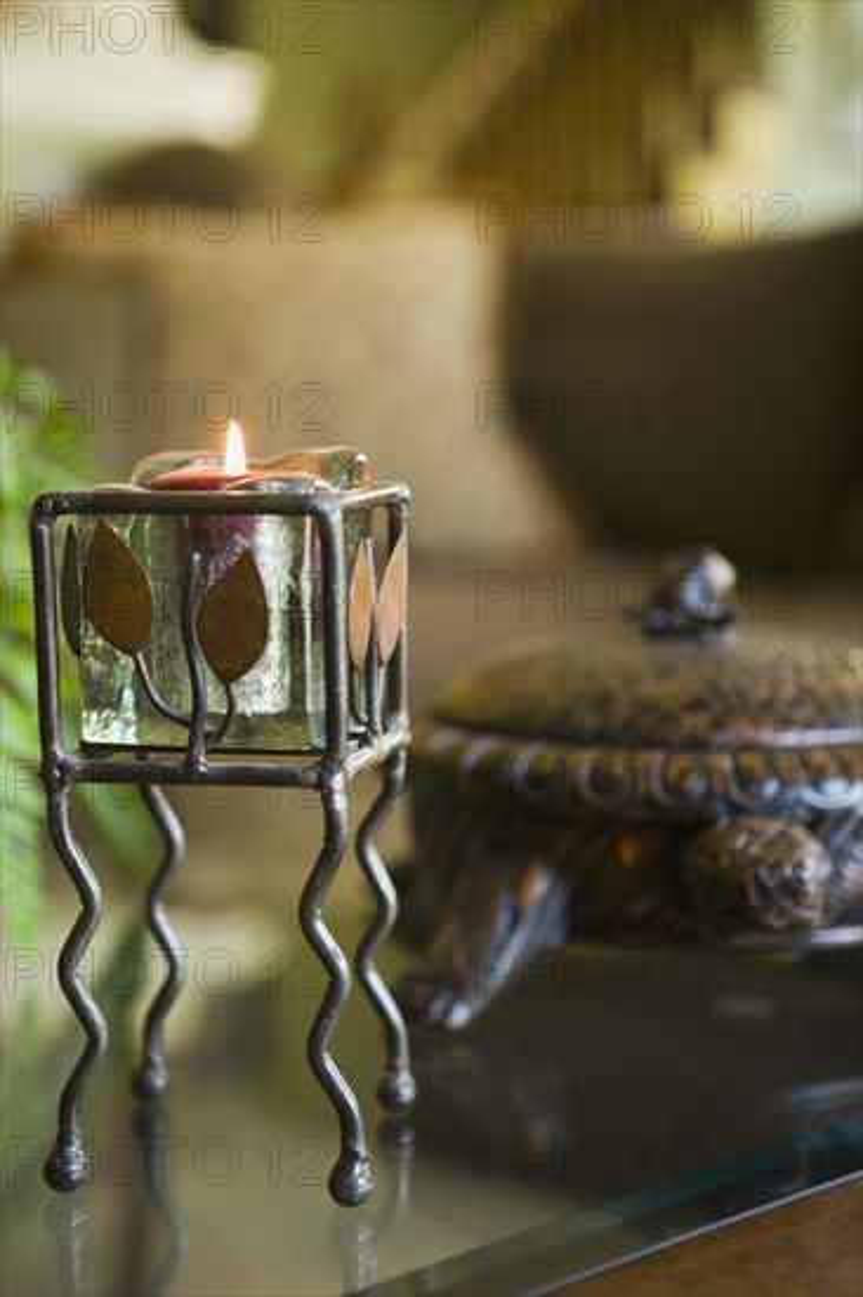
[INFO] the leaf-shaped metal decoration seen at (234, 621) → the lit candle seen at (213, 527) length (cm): 2.8
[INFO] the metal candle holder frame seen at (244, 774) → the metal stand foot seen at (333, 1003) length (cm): 7.1
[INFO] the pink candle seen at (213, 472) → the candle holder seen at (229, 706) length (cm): 6.8
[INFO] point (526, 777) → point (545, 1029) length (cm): 9.1
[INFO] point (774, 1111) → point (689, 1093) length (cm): 3.6
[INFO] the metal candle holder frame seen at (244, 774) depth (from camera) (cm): 81.8
